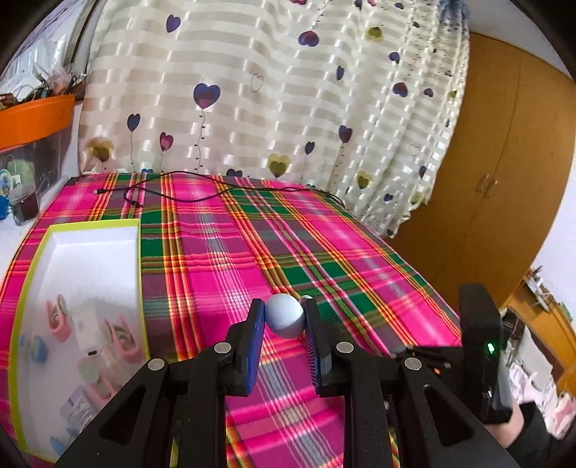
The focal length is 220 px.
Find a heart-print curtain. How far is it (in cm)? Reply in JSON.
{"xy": [270, 90], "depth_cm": 49.2}
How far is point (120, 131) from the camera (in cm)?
35.1
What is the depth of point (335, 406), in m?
0.170
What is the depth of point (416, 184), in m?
0.888
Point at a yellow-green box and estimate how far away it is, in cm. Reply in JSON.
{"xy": [139, 274], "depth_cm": 18.7}
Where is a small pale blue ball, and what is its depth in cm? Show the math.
Location: (284, 316)
Endpoints: (284, 293), (284, 338)
Span in pixels = 338 - 293 = 45 px
Actual span ≈ 2.3 cm
Distance from the camera = focal length * actual span / span in pixels = 220 * 2.3 / 45 = 11.2 cm
